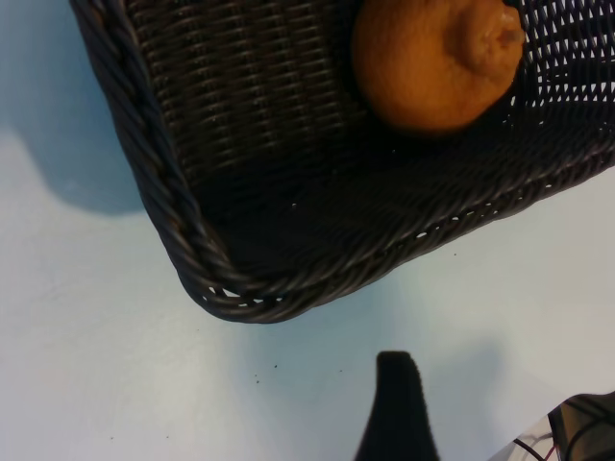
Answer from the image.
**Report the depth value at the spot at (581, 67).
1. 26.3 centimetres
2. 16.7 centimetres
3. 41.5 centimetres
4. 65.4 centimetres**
1

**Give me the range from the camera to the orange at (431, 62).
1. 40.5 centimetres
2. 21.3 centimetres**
2

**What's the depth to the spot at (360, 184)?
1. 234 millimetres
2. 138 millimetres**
1

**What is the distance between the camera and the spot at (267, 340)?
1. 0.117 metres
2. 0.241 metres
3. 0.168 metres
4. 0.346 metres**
2

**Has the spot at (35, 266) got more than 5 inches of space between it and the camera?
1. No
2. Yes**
2

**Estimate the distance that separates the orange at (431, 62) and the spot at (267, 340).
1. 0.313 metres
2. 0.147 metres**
2

